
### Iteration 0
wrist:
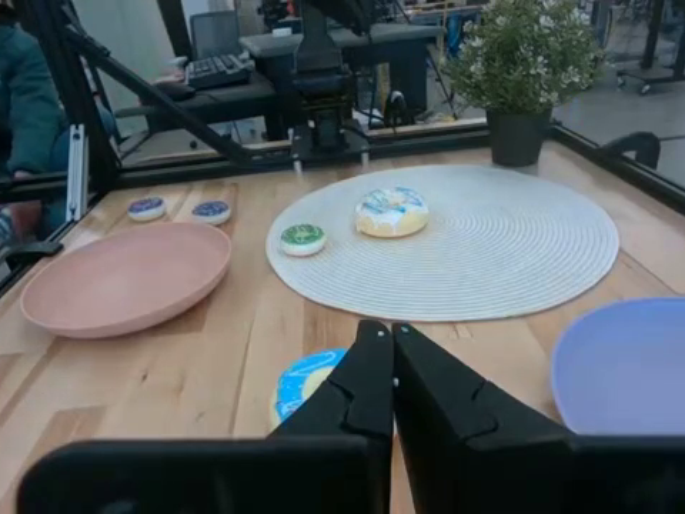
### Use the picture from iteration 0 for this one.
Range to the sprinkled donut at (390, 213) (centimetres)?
50.6 cm


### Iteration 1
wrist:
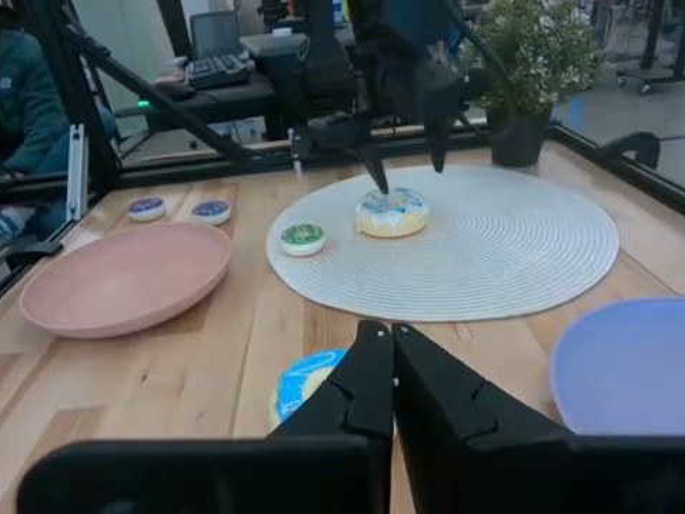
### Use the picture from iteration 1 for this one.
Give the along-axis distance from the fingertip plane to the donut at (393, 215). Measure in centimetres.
39.1 cm


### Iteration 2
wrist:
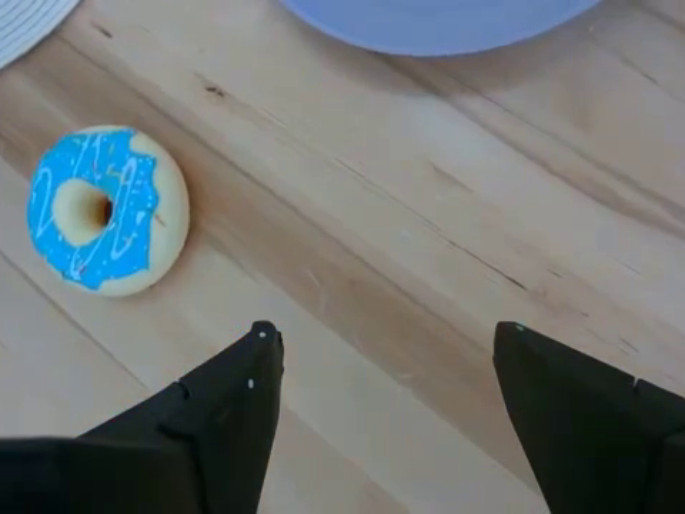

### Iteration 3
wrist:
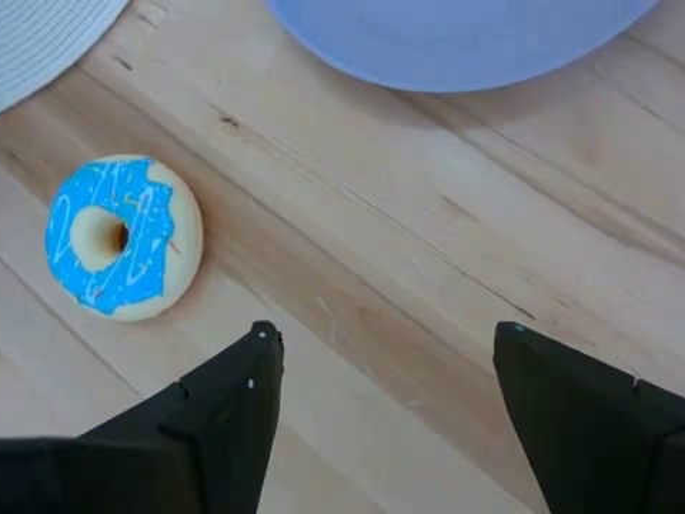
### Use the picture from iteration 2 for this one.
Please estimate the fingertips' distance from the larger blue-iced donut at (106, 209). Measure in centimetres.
18.1 cm

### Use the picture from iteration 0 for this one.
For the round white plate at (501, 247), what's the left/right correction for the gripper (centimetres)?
right 14.8 cm

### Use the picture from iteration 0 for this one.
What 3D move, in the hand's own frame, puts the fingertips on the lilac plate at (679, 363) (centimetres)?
right 21.0 cm, down 11.2 cm, forward 16.2 cm

